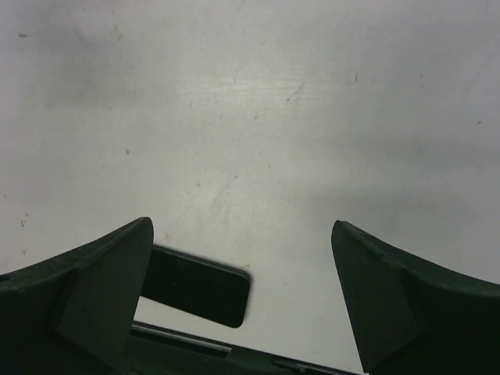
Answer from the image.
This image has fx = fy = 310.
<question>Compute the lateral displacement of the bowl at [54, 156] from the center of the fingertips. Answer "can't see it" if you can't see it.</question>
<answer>can't see it</answer>
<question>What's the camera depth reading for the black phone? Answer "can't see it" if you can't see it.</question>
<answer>35.7 cm</answer>
